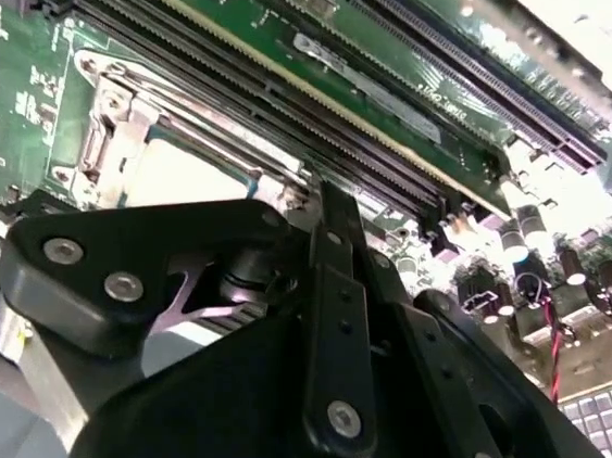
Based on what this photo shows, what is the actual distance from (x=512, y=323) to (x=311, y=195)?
111 millimetres

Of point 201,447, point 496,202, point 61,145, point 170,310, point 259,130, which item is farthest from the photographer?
point 61,145

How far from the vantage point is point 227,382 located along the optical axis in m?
0.07

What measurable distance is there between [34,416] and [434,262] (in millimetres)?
179

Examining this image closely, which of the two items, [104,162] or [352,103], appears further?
[104,162]

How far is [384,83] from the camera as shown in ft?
0.41

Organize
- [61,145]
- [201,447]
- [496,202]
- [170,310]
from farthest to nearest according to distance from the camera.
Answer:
[61,145] → [496,202] → [170,310] → [201,447]

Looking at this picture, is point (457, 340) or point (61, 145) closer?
point (457, 340)

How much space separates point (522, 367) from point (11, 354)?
0.17m

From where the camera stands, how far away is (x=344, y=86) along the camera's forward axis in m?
0.11

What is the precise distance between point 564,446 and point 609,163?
0.316 ft

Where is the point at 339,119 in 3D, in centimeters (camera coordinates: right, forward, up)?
(1.1, 13.8, 3.5)

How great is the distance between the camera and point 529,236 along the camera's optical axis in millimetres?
151

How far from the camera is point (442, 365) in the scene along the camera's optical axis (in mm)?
83

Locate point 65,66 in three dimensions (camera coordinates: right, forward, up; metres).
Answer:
(-0.080, 0.142, 0.054)

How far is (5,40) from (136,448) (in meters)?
0.15

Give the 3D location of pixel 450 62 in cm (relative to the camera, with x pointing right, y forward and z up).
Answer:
(3.8, 11.3, 4.4)

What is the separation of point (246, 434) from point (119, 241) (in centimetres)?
4.2

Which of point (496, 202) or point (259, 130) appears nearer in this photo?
point (496, 202)

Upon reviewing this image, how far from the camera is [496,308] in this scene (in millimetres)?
176

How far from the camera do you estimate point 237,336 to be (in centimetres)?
7.6

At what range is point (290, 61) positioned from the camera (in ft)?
0.33

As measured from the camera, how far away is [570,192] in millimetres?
147
